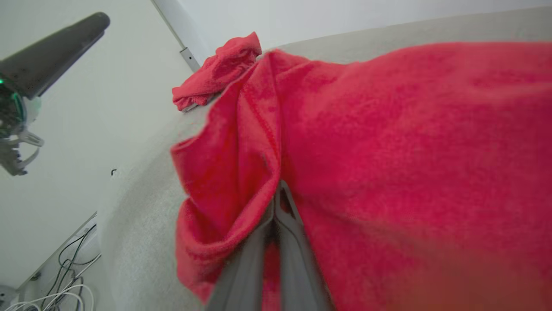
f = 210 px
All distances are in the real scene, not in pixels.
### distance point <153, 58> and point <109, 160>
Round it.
48 centimetres

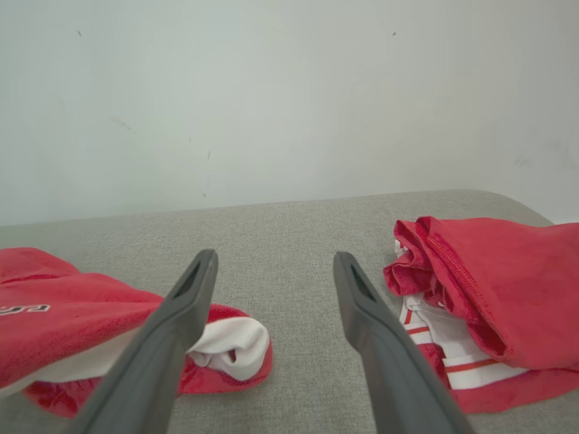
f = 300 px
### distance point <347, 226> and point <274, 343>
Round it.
18 centimetres

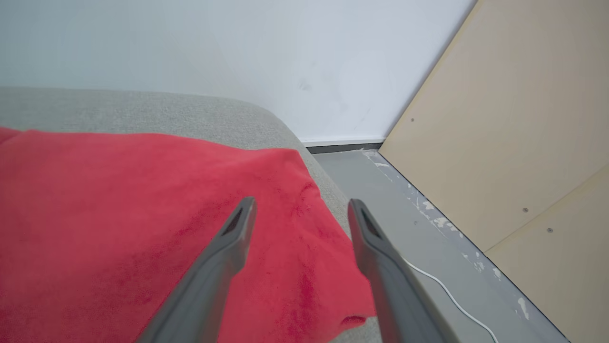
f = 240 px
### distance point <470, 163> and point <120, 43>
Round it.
95 centimetres

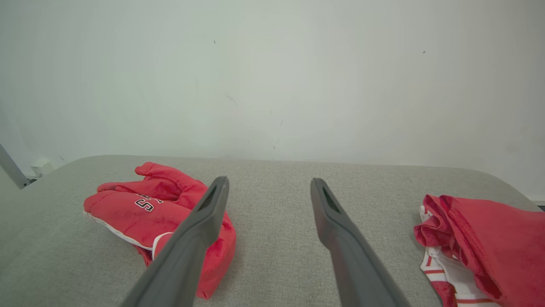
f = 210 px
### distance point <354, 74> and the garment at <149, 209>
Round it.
58 centimetres

